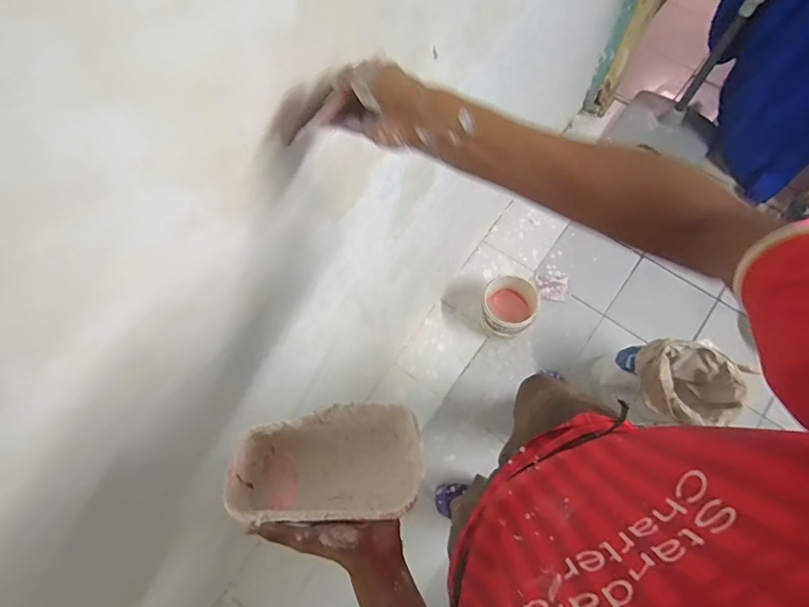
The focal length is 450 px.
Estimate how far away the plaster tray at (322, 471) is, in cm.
46.9
